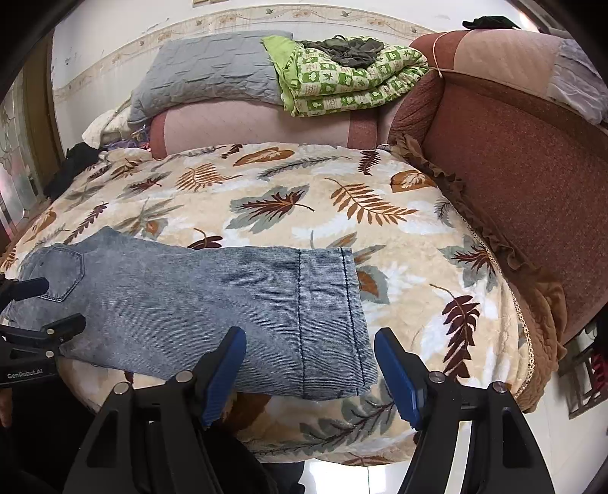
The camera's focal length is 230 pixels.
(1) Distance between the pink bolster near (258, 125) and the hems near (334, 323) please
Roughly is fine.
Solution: The 3D distance between the pink bolster near (258, 125) and the hems near (334, 323) comes to 66 centimeters.
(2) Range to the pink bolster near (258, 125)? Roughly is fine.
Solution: Relative to the camera, the pink bolster near (258, 125) sits at a depth of 61 centimeters.
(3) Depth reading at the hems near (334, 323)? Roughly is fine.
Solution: The estimated depth of the hems near (334, 323) from the camera is 22 centimeters.
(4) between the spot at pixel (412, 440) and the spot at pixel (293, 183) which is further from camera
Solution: As for the spot at pixel (412, 440) and the spot at pixel (293, 183), the farther away is the spot at pixel (293, 183).
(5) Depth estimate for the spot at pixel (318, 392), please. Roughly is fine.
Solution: The depth at the spot at pixel (318, 392) is 18 centimeters.
